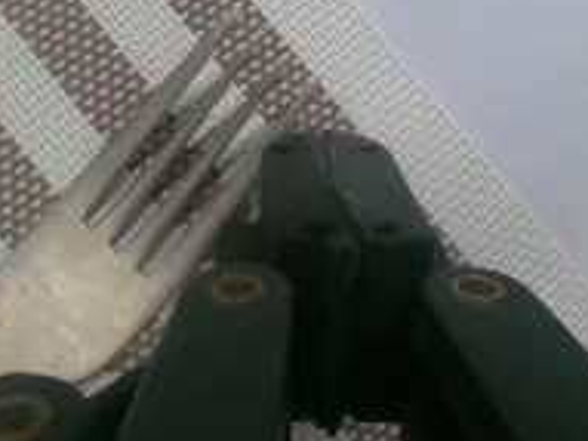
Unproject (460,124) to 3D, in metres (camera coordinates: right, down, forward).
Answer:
(0.028, -0.016, 0.117)

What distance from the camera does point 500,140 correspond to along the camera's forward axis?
0.384ft

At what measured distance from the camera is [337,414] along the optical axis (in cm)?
9.0

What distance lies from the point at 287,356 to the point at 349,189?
0.03 meters

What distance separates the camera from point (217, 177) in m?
0.11

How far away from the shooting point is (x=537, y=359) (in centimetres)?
6.8

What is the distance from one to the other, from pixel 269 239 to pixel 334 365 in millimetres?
19

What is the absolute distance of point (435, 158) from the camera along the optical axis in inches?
4.53

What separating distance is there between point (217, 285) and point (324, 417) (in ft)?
0.08

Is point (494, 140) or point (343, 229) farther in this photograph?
point (494, 140)

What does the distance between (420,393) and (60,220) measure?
0.201 feet

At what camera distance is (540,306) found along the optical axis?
0.252 ft

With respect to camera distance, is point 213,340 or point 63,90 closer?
point 213,340

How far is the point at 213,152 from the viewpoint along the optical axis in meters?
0.11

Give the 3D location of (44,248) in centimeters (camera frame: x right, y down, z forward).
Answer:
(-3.9, 0.4, 10.4)

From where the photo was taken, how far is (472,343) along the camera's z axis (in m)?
0.07

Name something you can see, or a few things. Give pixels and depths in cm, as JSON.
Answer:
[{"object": "metal fork", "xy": [84, 291], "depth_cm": 10.4}]

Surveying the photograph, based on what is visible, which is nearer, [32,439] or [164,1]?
[32,439]
